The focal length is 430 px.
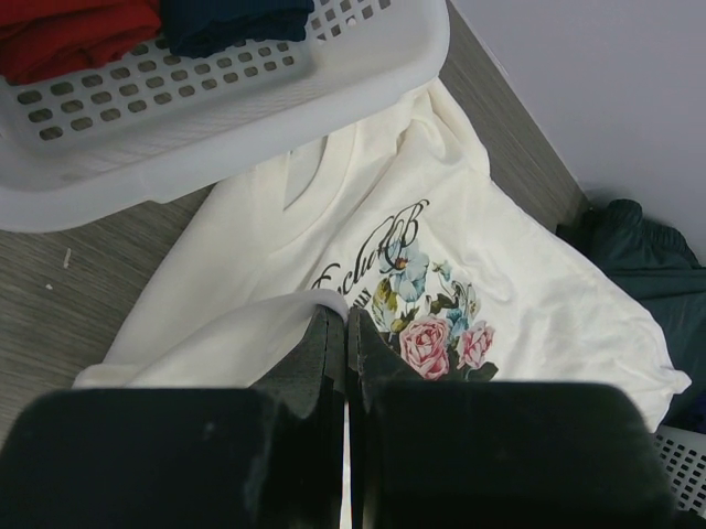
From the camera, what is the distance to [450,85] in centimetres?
40.9

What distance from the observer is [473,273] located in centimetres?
43.0

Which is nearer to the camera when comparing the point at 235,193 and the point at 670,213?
the point at 235,193

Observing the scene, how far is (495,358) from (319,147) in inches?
11.55

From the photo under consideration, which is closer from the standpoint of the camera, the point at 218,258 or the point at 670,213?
the point at 218,258

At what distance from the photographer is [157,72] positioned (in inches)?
10.03

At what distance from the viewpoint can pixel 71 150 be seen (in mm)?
229

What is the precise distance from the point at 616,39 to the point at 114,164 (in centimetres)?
41.0

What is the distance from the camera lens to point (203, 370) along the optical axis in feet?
0.660

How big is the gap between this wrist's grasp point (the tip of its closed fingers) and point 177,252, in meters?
0.157

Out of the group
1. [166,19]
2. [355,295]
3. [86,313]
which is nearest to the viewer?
[166,19]

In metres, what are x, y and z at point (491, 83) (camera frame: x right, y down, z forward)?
(0.142, -0.190, 0.445)

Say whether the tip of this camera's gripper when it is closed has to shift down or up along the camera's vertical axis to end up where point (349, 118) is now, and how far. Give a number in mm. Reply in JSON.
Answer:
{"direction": "up", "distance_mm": 94}

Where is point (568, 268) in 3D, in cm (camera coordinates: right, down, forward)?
(23.9, 0.2, 47.9)

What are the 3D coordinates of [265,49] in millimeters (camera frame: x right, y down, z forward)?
(-61, -150, 297)

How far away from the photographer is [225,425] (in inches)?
1.27

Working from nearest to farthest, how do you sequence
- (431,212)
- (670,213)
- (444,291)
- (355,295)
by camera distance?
1. (355,295)
2. (431,212)
3. (444,291)
4. (670,213)

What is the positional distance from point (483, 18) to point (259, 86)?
9.84 inches

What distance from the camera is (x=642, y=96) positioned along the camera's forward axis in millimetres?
406

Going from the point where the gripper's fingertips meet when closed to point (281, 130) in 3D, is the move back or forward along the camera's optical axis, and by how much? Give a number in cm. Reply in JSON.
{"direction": "forward", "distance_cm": 4.7}

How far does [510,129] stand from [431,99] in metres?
0.152

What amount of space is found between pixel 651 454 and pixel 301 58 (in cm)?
32.7

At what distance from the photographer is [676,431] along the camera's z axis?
563mm

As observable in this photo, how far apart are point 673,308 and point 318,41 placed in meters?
0.500

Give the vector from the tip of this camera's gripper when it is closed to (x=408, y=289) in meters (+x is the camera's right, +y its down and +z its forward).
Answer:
(0.052, 0.002, 0.235)

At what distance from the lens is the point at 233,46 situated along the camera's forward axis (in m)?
0.280

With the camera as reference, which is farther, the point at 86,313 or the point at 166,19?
the point at 86,313
